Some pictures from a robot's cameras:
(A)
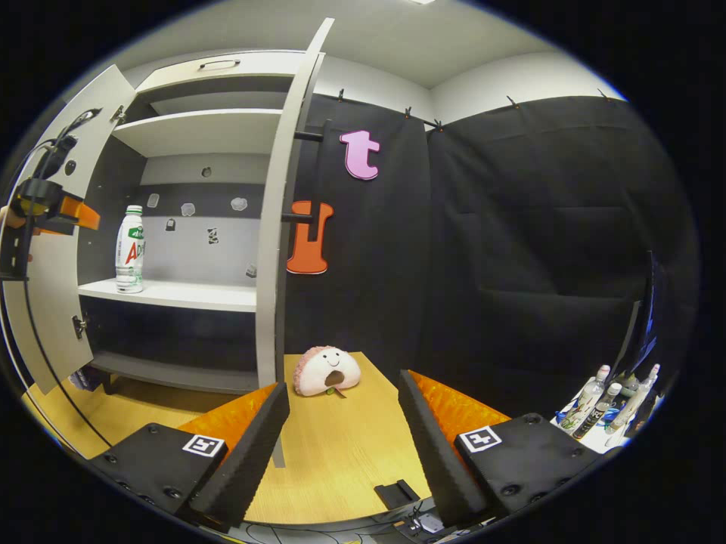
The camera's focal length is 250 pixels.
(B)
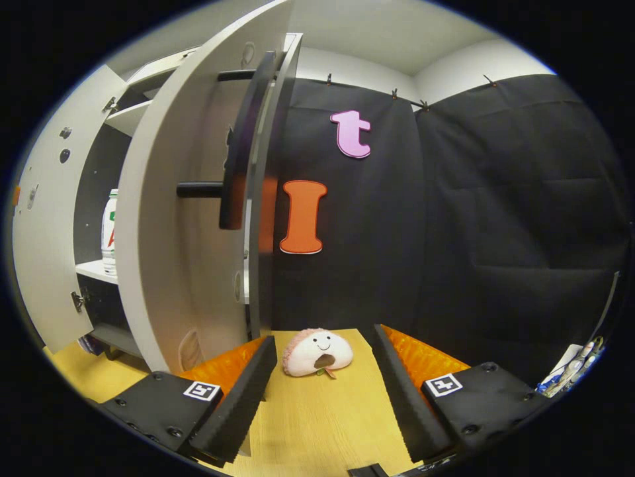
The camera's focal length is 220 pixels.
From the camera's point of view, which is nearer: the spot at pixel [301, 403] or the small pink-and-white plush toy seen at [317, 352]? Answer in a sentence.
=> The spot at pixel [301, 403] is closest.
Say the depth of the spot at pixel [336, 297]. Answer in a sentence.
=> I'd say 855 mm.
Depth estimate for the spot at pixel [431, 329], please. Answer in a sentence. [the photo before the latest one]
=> I'd estimate 1126 mm.
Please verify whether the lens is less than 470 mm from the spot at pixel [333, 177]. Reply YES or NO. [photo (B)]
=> NO
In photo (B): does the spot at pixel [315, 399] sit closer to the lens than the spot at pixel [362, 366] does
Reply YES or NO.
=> YES
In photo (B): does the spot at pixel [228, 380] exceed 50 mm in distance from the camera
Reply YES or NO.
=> YES
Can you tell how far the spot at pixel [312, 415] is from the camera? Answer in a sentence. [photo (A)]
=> Its depth is about 538 mm.
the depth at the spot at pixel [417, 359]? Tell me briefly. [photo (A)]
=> Close to 1170 mm.
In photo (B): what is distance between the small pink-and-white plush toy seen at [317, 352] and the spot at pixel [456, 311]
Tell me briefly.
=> About 660 mm.
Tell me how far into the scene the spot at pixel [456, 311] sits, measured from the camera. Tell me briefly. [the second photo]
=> Close to 746 mm.
